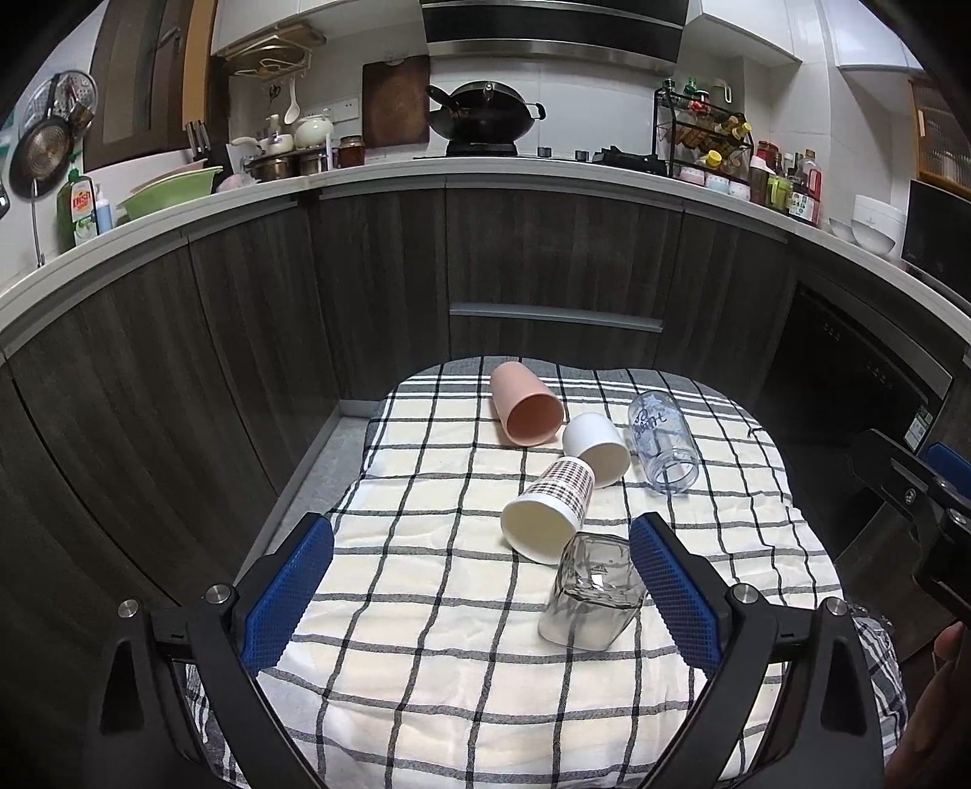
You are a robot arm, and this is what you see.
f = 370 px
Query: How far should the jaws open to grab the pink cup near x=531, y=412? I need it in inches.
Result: 2.6 in
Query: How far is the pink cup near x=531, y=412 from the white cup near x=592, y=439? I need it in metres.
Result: 0.109 m
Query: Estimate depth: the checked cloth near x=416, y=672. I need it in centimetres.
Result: 23.1 cm
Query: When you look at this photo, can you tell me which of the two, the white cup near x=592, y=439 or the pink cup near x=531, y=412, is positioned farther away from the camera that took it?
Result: the pink cup
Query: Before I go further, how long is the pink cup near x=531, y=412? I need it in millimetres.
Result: 115 mm
